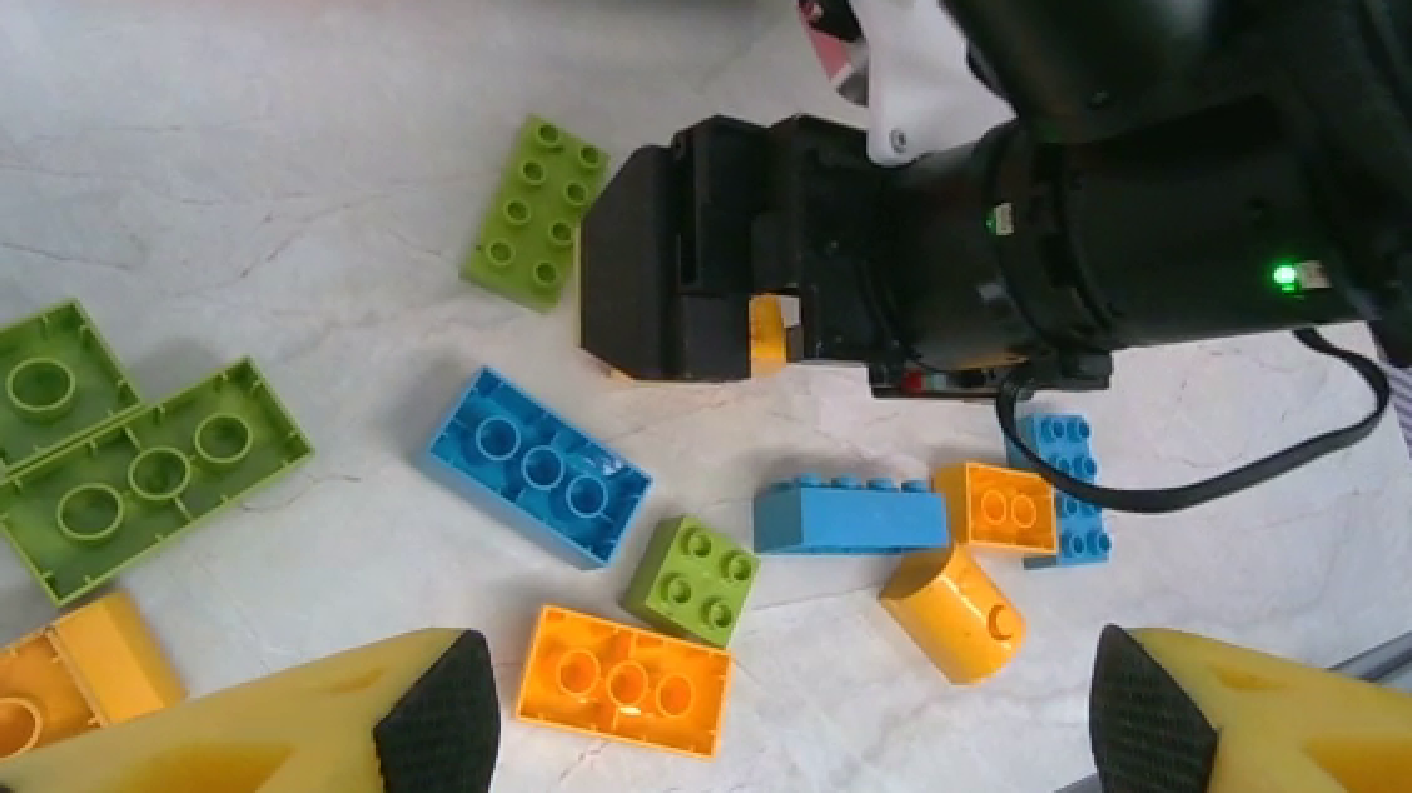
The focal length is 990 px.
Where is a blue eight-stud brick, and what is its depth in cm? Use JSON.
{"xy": [539, 466], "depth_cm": 29.8}
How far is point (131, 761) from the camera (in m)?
0.07
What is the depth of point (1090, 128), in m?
0.17
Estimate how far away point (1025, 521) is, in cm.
39.4
